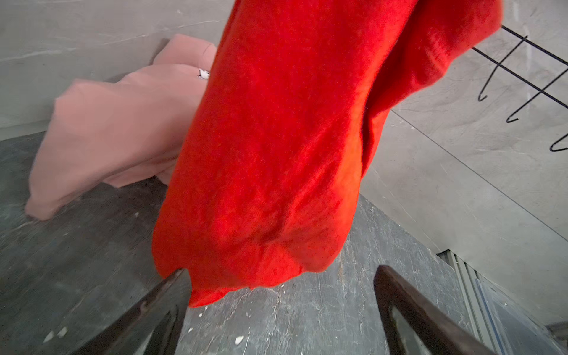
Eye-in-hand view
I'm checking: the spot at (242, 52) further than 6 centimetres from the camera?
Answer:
yep
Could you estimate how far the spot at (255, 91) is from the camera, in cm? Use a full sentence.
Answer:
The spot at (255, 91) is at a depth of 9.3 centimetres.
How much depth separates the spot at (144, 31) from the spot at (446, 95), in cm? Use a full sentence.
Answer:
Behind the spot at (144, 31), at a greater camera distance, sits the spot at (446, 95), by 6.1 centimetres.
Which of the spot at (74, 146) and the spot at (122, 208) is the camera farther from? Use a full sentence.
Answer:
Between the spot at (74, 146) and the spot at (122, 208), the more distant from the lens is the spot at (122, 208).
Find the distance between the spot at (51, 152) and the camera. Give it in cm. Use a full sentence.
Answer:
Relative to the camera, the spot at (51, 152) sits at a depth of 17.3 centimetres.
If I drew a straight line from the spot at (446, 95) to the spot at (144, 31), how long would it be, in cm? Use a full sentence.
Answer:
The segment joining the spot at (446, 95) and the spot at (144, 31) has a length of 58.4 centimetres.
